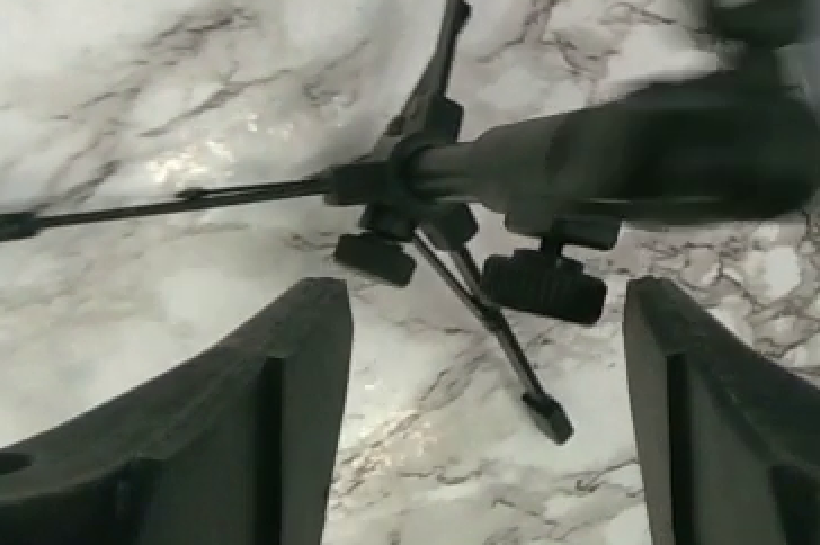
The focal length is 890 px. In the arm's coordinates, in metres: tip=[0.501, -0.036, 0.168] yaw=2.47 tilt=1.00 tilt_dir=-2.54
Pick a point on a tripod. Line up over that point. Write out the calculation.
Tripod: at (451, 167)
Where the gripper would land: (355, 280)
Gap right in the image ≈ 0.015 m
Gap up in the image ≈ 0.027 m
Image right, in the arm's axes = (cos(yaw), sin(yaw)) = (cos(2.47), sin(2.47)) = (-0.783, 0.622)
Image up, in the arm's axes = (-sin(yaw), cos(yaw)) = (-0.622, -0.783)
Move = gap right × image right + gap up × image up = 0.015 × (-0.783, 0.622) + 0.027 × (-0.622, -0.783) = (-0.029, -0.012) m
New position = tip + move = (0.501, -0.036) + (-0.029, -0.012) = (0.472, -0.048) m
Distance to move = √((-0.029)² + (-0.012)²) = 0.031 m
Lined up before the move (within 0.02 m)? 0.031 ≥ 0.02, so no
